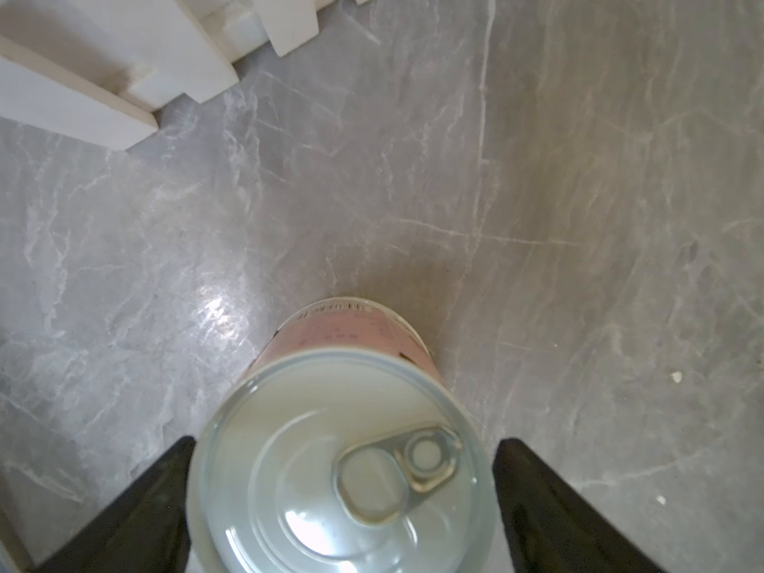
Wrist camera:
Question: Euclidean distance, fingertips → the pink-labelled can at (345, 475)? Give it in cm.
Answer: 1.1cm

